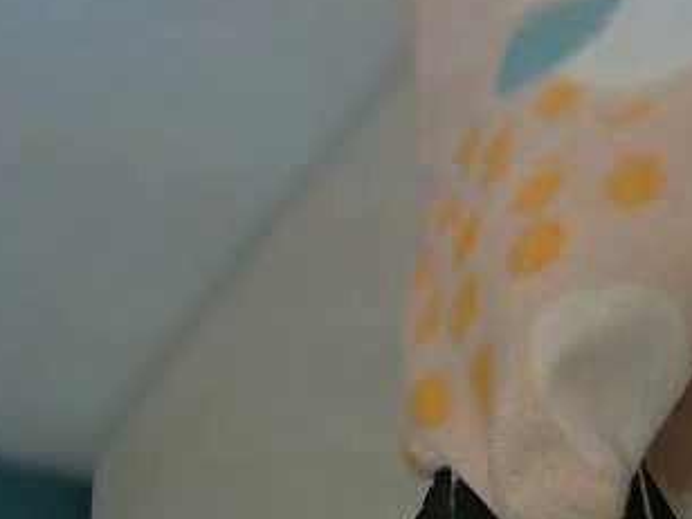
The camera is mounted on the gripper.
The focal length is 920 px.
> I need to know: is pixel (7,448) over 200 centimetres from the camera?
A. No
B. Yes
A
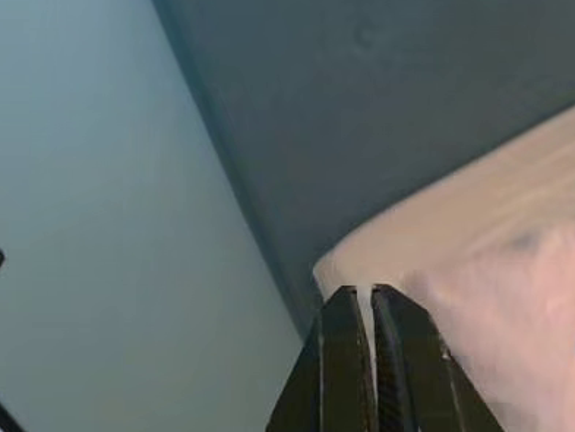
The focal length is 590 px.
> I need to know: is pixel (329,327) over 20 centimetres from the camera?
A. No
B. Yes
A
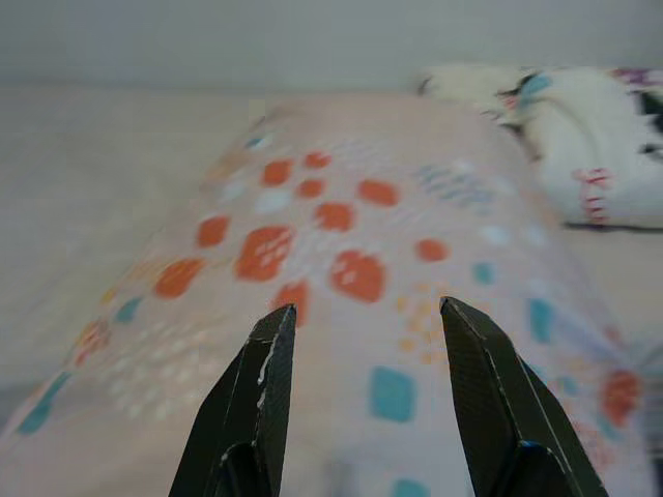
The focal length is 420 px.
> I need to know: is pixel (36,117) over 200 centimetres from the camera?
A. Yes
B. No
B
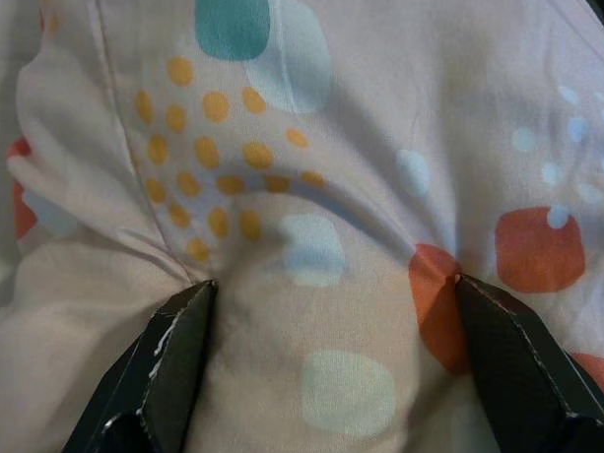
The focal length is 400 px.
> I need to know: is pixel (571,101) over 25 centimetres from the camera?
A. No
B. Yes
A
